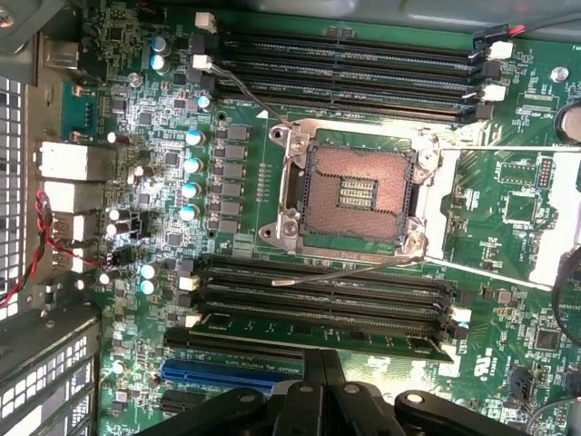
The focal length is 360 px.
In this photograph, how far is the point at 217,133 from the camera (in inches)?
7.89

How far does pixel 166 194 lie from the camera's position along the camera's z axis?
0.206m

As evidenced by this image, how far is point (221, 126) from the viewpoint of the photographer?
0.657 feet

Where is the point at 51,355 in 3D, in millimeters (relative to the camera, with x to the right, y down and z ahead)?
(-118, 66, 174)

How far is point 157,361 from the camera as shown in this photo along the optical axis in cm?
21.8

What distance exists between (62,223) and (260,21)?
0.508ft

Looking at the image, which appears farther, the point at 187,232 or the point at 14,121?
the point at 187,232

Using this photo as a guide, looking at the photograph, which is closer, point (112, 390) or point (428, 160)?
point (428, 160)

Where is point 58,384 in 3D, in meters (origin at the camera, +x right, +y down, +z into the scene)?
(-0.120, 0.084, 0.183)

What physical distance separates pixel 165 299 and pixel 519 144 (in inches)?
8.66

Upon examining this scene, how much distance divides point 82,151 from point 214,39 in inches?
3.39

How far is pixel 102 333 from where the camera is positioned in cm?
21.8

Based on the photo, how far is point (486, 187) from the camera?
0.650ft

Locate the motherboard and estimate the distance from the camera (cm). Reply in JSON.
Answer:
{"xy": [508, 228], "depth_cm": 20.0}

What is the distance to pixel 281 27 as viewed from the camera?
192 millimetres

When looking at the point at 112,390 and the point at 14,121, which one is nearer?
the point at 14,121

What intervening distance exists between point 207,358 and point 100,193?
0.380 ft

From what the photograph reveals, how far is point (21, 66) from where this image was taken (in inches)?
6.37
